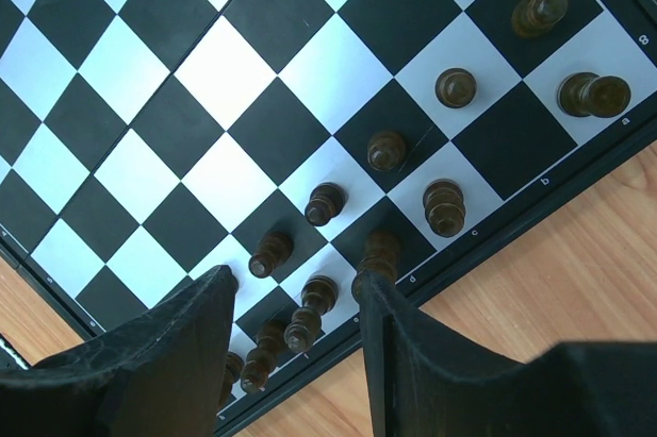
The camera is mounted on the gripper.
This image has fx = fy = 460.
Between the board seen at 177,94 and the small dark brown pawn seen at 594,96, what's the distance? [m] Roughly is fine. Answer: 0.17 m
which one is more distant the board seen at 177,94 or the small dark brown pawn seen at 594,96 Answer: the board
